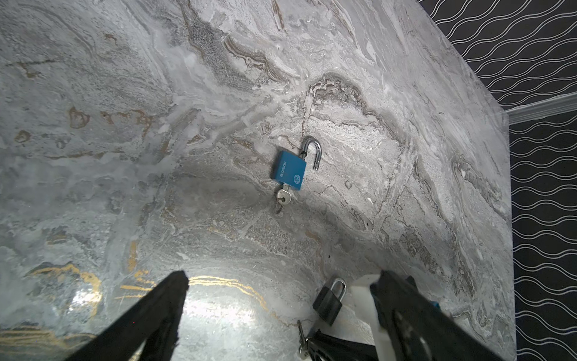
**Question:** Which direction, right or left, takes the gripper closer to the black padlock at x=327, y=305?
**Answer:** Right.

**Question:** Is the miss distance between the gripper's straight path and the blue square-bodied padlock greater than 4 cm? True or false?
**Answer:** False.

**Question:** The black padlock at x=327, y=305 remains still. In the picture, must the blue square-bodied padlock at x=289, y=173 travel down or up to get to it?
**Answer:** Down.

